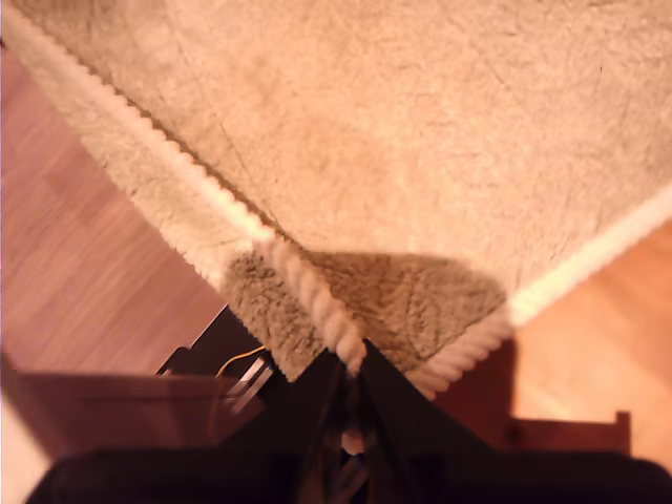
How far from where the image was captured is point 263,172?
8.37 inches

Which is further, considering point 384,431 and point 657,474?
point 384,431

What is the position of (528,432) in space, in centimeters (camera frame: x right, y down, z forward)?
(7.5, 7.2, 19.2)

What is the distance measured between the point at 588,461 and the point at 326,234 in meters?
0.149

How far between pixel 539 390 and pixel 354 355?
0.111 meters

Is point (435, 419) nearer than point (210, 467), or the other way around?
point (210, 467)

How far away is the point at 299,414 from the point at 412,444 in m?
0.022

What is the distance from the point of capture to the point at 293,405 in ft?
0.305

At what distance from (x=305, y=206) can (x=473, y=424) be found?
0.115 m

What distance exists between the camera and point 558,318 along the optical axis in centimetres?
19.6

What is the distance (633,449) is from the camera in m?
0.180

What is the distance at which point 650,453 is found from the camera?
0.587 feet

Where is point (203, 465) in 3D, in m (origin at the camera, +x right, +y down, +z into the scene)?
(-0.016, 0.025, 0.055)

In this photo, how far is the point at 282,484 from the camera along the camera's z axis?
6.3 centimetres

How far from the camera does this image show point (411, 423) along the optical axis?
0.283ft

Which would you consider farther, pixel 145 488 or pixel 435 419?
pixel 435 419

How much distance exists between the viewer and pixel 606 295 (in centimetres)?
19.3
